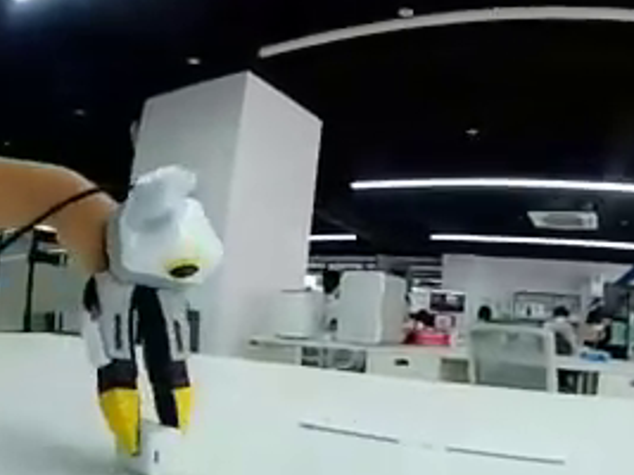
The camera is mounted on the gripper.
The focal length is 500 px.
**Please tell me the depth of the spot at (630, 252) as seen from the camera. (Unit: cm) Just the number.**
493.7

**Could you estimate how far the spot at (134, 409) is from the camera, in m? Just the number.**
0.327

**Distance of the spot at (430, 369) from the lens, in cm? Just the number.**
243.9

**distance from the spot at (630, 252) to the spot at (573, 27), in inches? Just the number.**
134.4

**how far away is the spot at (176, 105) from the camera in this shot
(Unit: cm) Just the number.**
378.1

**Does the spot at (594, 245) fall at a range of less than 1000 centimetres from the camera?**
yes

